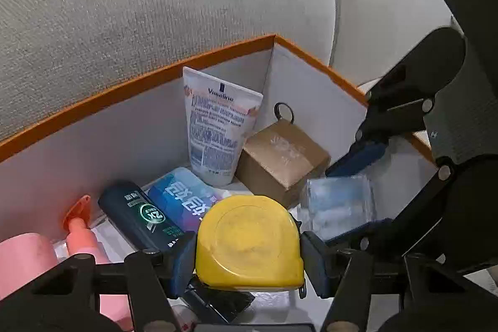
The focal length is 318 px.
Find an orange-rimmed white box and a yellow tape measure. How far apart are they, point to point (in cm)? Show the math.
Orange-rimmed white box: at (92, 98), depth ≈ 17.4 cm
Yellow tape measure: at (251, 240), depth ≈ 12.9 cm
Gap in the image plane ≈ 12.1 cm
Depth gap = 17.4 − 12.9 = 4.5 cm
Distance = √(gap in the image plane² + depth gap²) = √(12.1² + 4.5²) = 12.9 cm
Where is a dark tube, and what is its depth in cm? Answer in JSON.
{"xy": [142, 215], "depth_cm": 21.4}
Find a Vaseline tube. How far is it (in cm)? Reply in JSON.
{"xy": [216, 127], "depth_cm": 22.5}
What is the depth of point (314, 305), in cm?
21.8
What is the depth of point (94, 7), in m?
0.18
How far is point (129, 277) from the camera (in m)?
0.08
